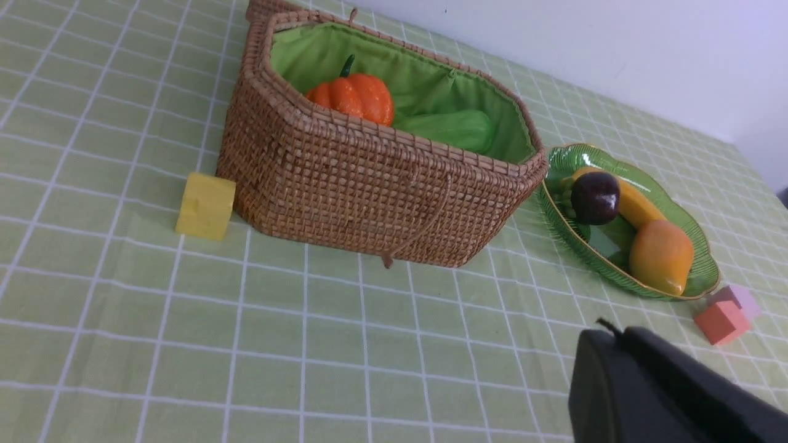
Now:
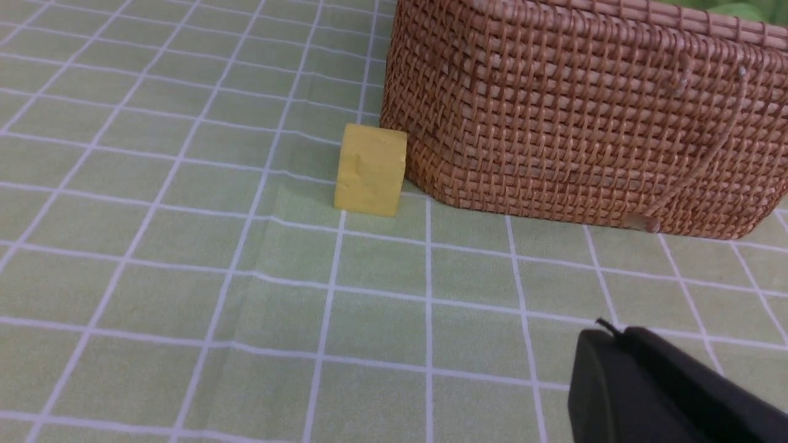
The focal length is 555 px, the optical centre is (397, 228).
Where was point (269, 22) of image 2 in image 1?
[129, 56]
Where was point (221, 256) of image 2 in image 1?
[87, 267]
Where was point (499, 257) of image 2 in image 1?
[295, 274]
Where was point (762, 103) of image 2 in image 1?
[462, 194]
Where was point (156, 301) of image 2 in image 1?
[38, 299]
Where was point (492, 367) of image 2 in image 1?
[277, 350]
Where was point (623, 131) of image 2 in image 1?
[380, 201]
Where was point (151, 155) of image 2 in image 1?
[27, 179]
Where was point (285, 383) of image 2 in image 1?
[135, 359]
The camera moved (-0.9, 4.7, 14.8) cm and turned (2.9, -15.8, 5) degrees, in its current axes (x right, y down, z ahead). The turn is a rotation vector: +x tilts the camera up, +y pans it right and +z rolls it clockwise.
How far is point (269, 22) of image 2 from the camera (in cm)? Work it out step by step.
Match in image 1: (129, 56)
Lens distortion: small
Corrected for the turn = (129, 56) rotated by (-2.9, 15.8, -5) degrees = (290, 115)
Shift in y = 115 - 22 = 93 px
Pixels from centre = 115 - 228 = -113 px
Depth = (focal length * move down - pixels from centre * move ahead) / shift = (555 * 4.7 - (-113) * 14.8) / 93 = (2608.5 - (-1672.4)) / 93 = 4280.9 / 93 = 46.0 cm
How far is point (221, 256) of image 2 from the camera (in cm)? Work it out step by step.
Match in image 1: (87, 267)
Lens distortion: small
Corrected for the turn = (87, 267) rotated by (-2.9, 15.8, -5) degrees = (269, 308)
Shift in y = 308 - 256 = 52 px
Pixels from centre = 308 - 228 = 80 px
Depth = (focal length * move down - pixels from centre * move ahead) / shift = (555 * 4.7 - 80 * 14.8) / 52 = (2608.5 - 1184) / 52 = 1424.5 / 52 = 27.4 cm
